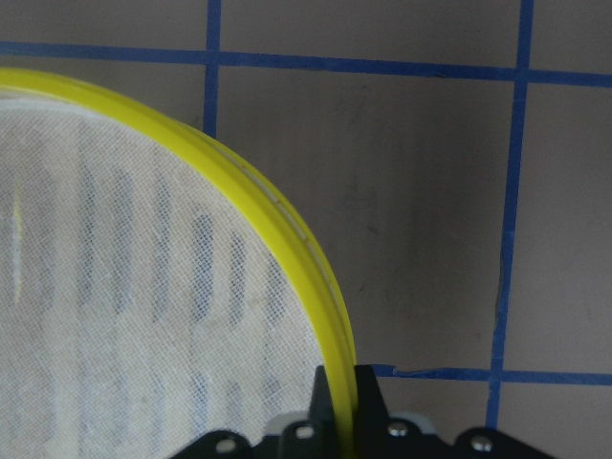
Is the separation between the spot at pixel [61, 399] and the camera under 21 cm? Yes.
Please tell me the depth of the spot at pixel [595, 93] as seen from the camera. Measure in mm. 338 mm.
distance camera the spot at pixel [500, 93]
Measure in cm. 33.7 cm.
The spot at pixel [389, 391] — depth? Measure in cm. 35.9 cm.
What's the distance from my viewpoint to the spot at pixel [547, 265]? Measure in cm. 35.0 cm.
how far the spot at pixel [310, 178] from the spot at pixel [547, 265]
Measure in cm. 20.0 cm.
